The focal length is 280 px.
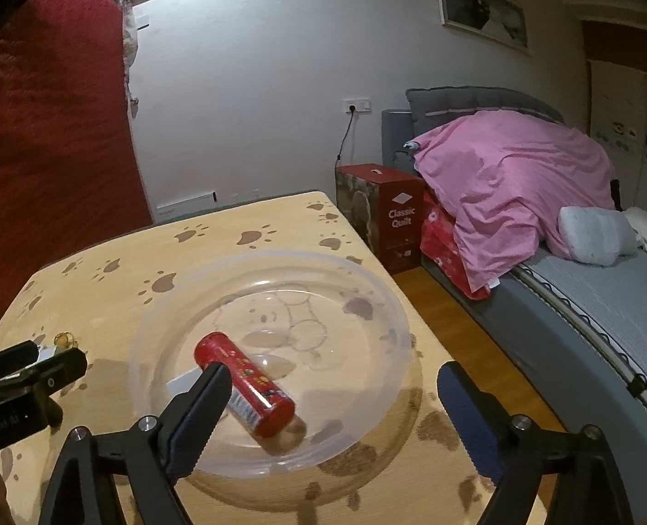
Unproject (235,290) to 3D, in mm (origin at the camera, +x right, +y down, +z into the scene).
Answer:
(-98, 30, 303)

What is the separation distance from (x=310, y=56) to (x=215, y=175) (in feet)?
3.03

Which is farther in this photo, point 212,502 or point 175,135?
point 175,135

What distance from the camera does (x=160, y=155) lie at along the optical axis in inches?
56.01

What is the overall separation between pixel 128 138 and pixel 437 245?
1814mm

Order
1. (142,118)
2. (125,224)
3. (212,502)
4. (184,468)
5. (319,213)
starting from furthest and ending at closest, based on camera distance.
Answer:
(142,118)
(125,224)
(319,213)
(212,502)
(184,468)

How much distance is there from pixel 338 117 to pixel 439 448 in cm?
176.4

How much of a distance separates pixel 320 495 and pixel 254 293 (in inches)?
8.38

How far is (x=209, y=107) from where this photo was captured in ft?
4.50

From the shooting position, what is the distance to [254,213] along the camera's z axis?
0.49 metres

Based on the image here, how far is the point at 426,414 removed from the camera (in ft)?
0.55

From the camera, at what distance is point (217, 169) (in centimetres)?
156.5

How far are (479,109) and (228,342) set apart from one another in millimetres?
1984

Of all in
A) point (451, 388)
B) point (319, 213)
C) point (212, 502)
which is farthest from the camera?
point (319, 213)

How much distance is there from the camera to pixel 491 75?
156.6cm

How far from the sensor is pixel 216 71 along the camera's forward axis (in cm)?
127.7

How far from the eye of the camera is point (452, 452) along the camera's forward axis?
137 mm

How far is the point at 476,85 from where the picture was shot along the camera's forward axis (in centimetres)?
160.2

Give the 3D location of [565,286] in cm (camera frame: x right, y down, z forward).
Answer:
(84.1, 6.2, 71.9)

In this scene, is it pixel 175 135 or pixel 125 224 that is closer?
pixel 125 224

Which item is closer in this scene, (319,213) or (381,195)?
(319,213)

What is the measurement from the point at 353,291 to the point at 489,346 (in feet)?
3.36

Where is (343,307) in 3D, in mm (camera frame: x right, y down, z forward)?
(19, 43, 268)
